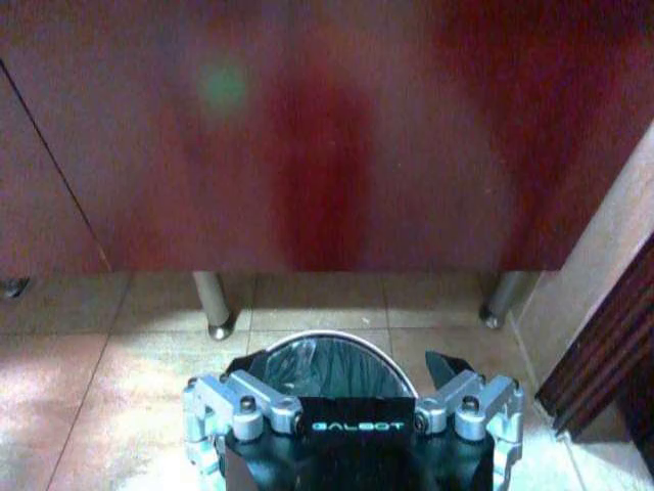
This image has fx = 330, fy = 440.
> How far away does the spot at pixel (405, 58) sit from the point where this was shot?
about 0.36 m
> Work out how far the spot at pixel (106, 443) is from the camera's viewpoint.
about 0.61 m
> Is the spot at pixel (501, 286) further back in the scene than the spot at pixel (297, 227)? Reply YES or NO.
YES
